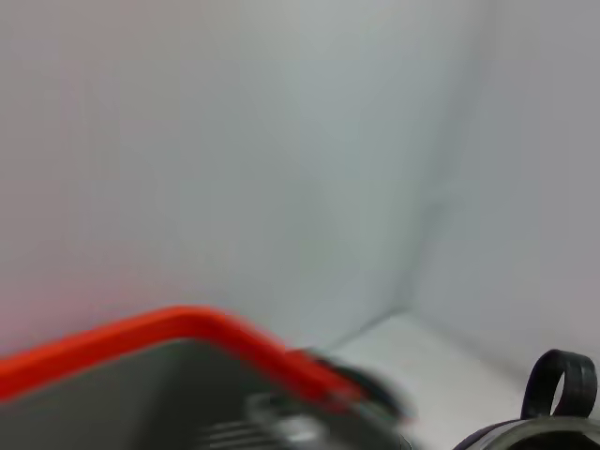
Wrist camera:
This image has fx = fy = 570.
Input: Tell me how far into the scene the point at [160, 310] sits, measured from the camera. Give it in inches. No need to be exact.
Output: Its depth is about 17 in.
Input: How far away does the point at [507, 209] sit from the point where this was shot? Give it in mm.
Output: The camera is 808 mm from the point at [507, 209].
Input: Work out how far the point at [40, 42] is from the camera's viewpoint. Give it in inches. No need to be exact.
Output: Maybe 11 in.
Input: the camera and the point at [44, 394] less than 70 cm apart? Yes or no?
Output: yes
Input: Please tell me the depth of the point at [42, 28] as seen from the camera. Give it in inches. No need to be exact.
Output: Maybe 11 in.
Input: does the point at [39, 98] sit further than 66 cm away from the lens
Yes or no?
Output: no
